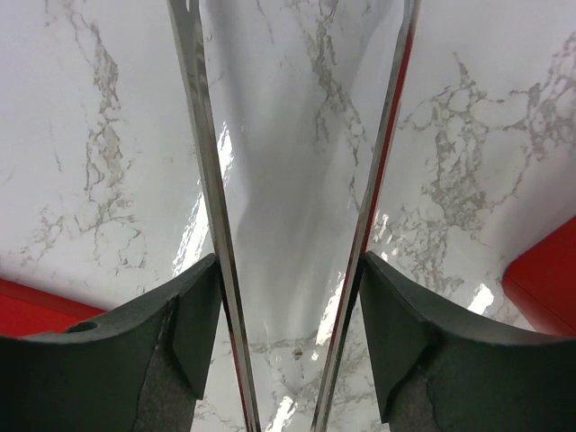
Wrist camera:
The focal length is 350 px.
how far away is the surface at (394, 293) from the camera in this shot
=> approximately 0.100 metres
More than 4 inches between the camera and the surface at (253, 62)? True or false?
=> true
